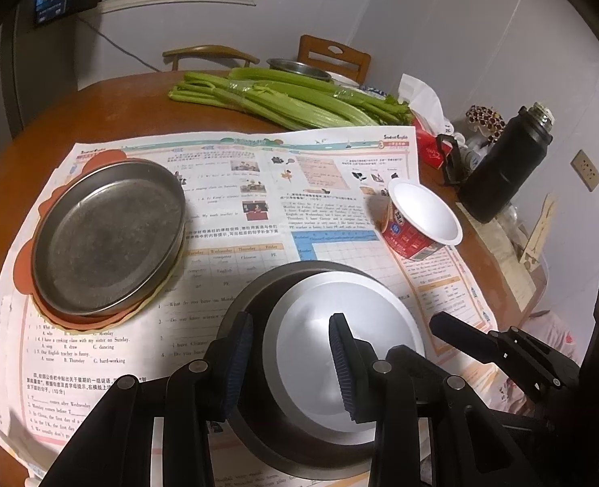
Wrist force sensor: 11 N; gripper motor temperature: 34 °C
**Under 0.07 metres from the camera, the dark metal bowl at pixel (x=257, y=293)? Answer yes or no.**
no

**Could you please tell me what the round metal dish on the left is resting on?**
It is resting on an orange, scallop-edged mat.

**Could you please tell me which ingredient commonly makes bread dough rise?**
Yeast

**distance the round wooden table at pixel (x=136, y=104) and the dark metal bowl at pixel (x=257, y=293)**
~0.448 metres

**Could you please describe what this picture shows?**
A wooden table partly covered with printed newspaper holds metal dishes, a white bowl, a red and white cup, a black flask and green celery stalks, with black gripper fingers in the foreground.

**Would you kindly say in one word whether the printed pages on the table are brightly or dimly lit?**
Brightly

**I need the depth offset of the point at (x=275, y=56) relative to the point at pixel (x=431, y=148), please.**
~0.632 metres

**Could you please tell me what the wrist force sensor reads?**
11 N

